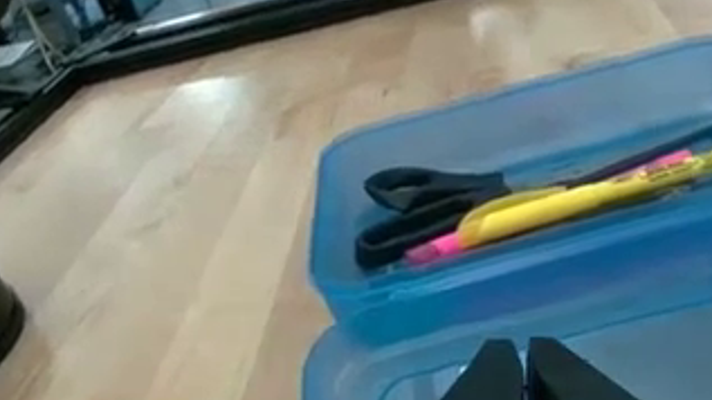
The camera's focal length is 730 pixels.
Looking at this photo, what's the depth of the point at (430,324)?
Answer: Estimated at 29.0 cm.
I want to know how far the point at (434,48) is from the camera.
Answer: Its depth is about 58.1 cm.
distance from camera to the point at (248,394)?
Answer: Looks like 30.5 cm.
Along the optical axis, what's the offset from the point at (596,320) to the point at (113,322)?
Answer: Close to 11.5 cm.
Where along the depth axis is the point at (708,275), counting from the camera?
Answer: Depth: 26.6 cm.
In this picture, how far from the camera is the point at (569,5)?
Answer: It's 57.5 cm away.
